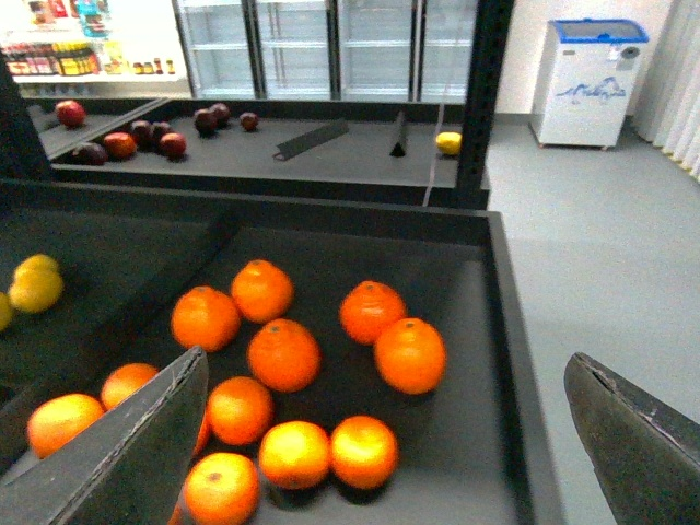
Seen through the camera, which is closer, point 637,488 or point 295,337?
point 637,488

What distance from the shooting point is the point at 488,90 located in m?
0.781

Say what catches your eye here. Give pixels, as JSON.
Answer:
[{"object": "divider wall", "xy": [164, 283]}]

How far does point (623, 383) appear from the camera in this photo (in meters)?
0.086

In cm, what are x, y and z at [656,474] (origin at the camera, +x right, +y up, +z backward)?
(5.3, -3.5, -7.4)

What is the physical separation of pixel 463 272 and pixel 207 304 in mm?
445

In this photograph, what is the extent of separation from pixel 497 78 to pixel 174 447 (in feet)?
2.709

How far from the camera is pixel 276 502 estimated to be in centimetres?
43.7

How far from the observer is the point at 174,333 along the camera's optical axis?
63.5 centimetres

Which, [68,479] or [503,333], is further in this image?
[503,333]

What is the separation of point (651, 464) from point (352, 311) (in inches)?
21.22

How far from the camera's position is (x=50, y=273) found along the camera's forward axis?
2.460ft

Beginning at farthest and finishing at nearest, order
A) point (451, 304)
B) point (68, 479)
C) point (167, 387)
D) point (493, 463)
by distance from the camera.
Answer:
1. point (451, 304)
2. point (493, 463)
3. point (167, 387)
4. point (68, 479)

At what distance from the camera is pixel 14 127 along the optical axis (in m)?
1.071

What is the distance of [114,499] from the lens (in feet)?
0.219

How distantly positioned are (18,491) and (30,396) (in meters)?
0.568

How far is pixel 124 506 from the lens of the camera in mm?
69

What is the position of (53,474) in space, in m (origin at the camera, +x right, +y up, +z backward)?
(-0.043, -0.030, -0.063)
